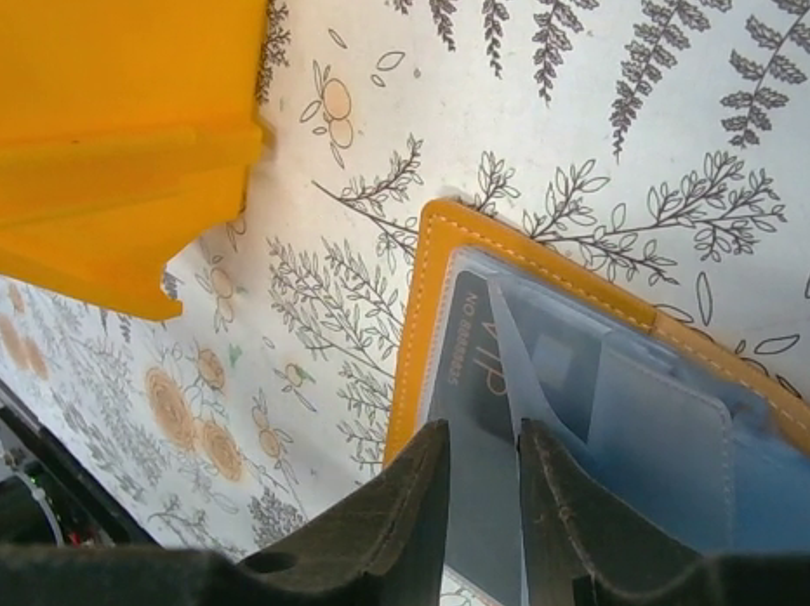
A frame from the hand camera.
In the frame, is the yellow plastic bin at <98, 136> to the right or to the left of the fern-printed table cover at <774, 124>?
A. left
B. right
A
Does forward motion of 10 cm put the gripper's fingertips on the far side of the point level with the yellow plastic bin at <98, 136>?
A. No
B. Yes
B
